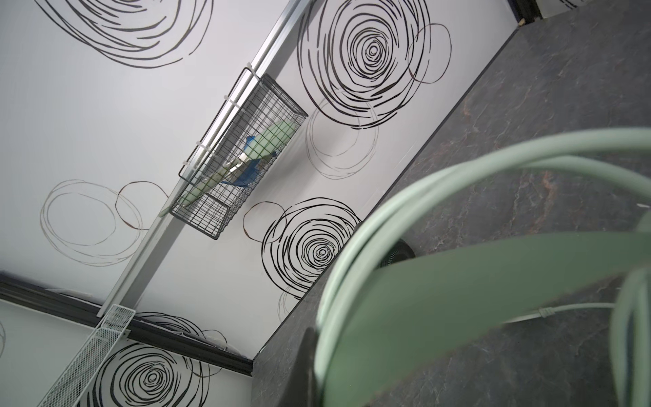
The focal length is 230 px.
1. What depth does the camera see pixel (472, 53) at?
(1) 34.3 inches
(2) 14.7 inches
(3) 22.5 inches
3
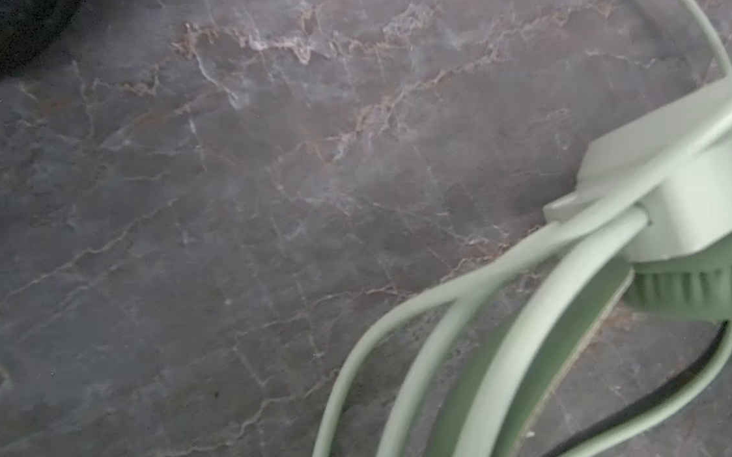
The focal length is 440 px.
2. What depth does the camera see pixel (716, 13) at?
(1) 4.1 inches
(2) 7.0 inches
2
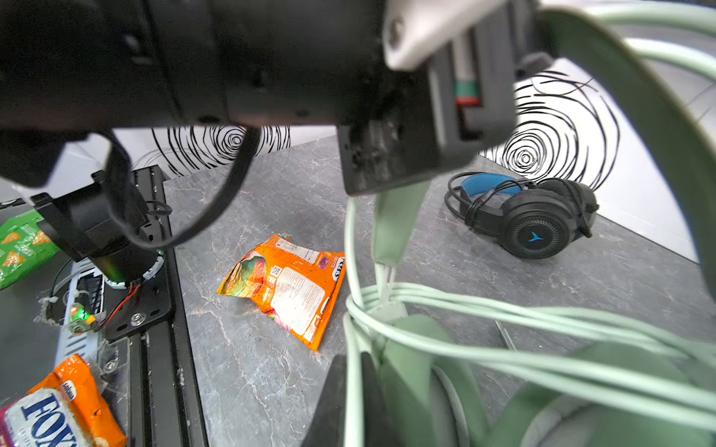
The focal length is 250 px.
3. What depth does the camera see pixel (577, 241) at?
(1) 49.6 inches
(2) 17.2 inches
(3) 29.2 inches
2
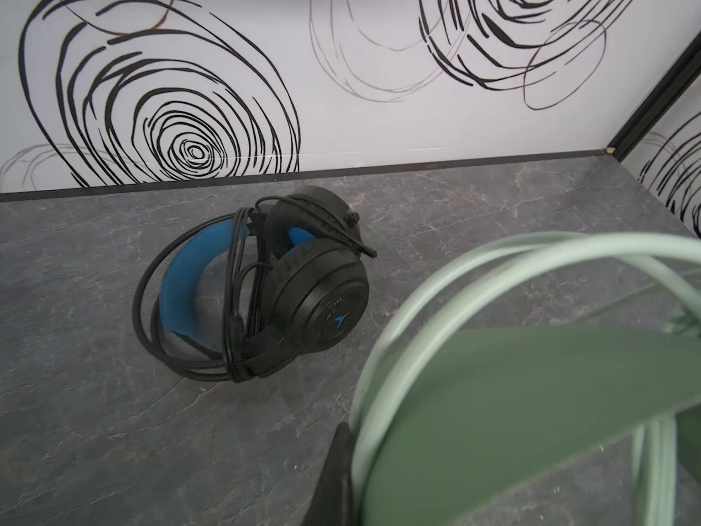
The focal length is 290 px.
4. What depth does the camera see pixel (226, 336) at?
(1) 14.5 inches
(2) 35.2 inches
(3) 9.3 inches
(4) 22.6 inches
3
